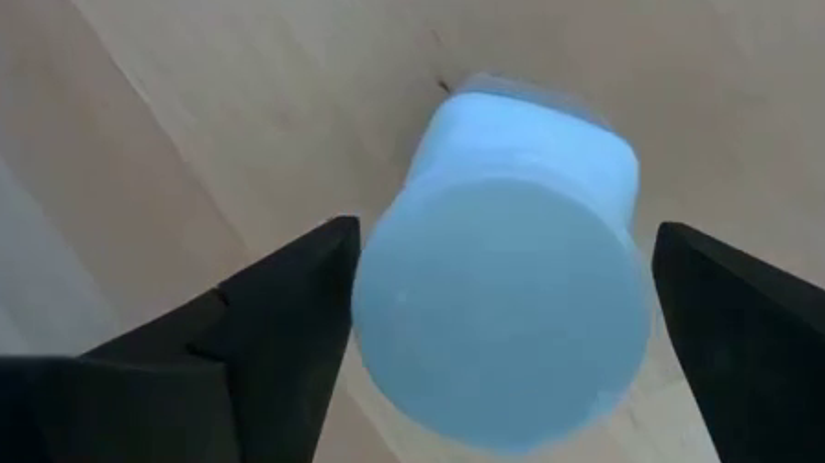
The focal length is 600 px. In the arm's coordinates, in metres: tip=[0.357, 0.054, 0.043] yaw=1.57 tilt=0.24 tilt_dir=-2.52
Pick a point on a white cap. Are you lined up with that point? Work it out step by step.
White cap: pixel (502, 291)
Spot straight below the gripper: (510, 248)
Offset right in the picture ≈ 0.001 m
Offset up in the picture ≈ 0.006 m, after correcting for the viewing angle (in raw pixels, the point is below the landing spot)
Picture right, in the arm's axes = (cos(yaw), sin(yaw)) = (cos(1.57), sin(1.57)) = (0.001, 1.000)
Picture up, in the arm's axes = (-sin(yaw), cos(yaw)) = (-1.000, 0.001)
Move = offset right · picture right + offset up · picture up = 0.001 · (0.001, 1.000) + 0.006 · (-1.000, 0.001) = (-0.006, 0.001) m
Target = tip + move = (0.357, 0.054) + (-0.006, 0.001) = (0.351, 0.055) m
Length of the move = √((-0.006)² + 0.001²) = 0.006 m
Lined up (within 0.02 m)? 0.006 < 0.02, so yes
